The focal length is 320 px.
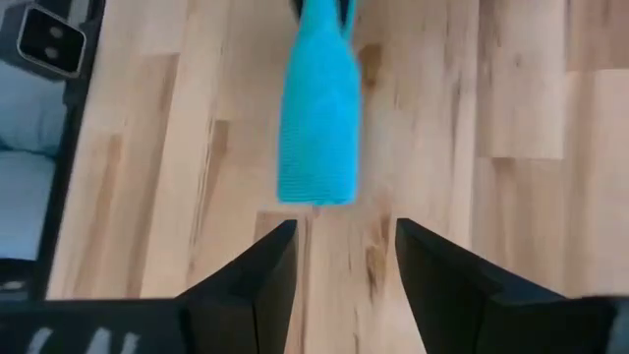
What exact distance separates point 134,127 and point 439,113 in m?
0.23

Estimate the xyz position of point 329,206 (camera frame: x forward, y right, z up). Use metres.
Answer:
(0.202, 0.008, -0.017)

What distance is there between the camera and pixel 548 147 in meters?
0.17

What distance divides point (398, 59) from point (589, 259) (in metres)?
0.15

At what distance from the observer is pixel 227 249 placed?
0.717ft

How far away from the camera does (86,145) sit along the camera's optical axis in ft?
0.90

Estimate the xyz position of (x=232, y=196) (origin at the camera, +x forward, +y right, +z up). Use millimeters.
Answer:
(224, -59, -12)

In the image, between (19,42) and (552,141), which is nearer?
(552,141)

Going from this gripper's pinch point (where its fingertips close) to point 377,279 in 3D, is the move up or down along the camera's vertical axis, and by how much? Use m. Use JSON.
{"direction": "down", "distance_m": 0.041}

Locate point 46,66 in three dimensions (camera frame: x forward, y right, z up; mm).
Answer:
(253, -217, 90)

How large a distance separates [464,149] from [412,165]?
3.0 cm

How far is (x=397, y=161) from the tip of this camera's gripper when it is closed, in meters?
0.10

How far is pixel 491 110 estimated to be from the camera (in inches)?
7.19

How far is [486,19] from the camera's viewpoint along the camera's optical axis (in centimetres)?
19.1

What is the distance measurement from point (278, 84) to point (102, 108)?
0.17m

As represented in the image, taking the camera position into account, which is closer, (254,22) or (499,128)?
(499,128)

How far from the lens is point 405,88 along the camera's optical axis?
0.20m

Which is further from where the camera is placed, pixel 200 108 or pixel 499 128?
pixel 200 108

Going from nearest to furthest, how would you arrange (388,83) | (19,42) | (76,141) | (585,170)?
(585,170), (388,83), (19,42), (76,141)

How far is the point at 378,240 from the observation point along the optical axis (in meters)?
0.19

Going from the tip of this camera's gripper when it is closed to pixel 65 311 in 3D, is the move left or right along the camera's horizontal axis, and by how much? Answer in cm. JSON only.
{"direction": "left", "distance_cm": 3.9}

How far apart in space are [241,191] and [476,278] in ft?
0.59

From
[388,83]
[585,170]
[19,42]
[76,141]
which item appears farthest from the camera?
[76,141]

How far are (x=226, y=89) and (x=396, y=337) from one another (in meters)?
0.20

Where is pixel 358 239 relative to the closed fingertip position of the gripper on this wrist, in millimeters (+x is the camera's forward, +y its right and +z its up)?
(85, 15, -18)

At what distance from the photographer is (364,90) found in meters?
0.21

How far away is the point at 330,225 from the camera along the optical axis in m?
0.20
